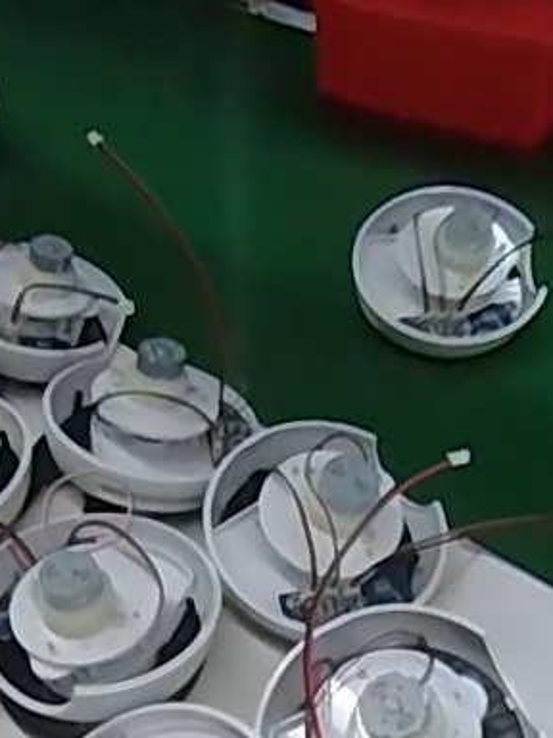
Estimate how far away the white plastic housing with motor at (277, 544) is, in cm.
47.4
